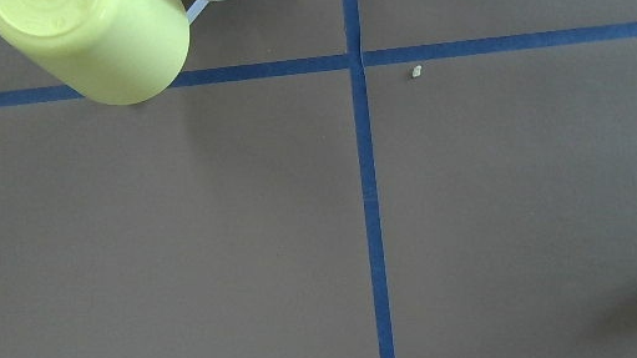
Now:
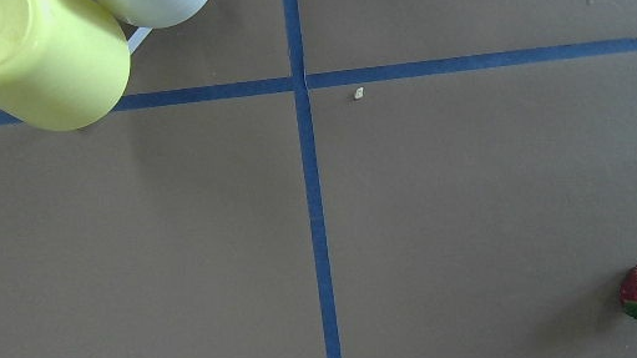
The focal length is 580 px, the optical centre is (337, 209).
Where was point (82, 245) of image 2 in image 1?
[136, 221]
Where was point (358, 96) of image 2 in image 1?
[416, 75]
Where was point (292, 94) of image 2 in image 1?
[347, 71]
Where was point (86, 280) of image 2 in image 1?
[139, 256]
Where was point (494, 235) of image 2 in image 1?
[554, 220]
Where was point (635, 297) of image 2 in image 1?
out of view
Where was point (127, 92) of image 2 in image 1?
[184, 68]
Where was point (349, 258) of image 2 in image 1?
[403, 241]
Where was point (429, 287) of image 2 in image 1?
[485, 272]
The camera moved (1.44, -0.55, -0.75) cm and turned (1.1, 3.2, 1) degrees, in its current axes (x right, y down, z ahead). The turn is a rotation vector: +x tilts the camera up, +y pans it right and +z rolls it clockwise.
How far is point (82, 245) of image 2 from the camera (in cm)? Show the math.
Same point in image 1: (136, 221)
Lens distortion: small
With the camera's turn undone = (136, 221) rotated by (-1.1, -3.2, -1) degrees = (99, 236)
Parallax in x = 99 - 82 = 17 px
Pixels from centre = 99 - 337 = -238 px
Depth = (focal length * move right - pixels from centre * move ahead) / parallax = (580 * 1.44 - (-238) * (-0.75)) / 17 = (835.2 - 178.5) / 17 = 656.7 / 17 = 38.6 cm
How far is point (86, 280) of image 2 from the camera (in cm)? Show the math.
Same point in image 1: (139, 256)
Lens distortion: small
With the camera's turn undone = (139, 256) rotated by (-1.1, -3.2, -1) degrees = (103, 272)
Parallax in x = 103 - 86 = 17 px
Pixels from centre = 103 - 337 = -234 px
Depth = (focal length * move right - pixels from centre * move ahead) / parallax = (580 * 1.44 - (-234) * (-0.75)) / 17 = (835.2 - 175.5) / 17 = 659.7 / 17 = 38.8 cm
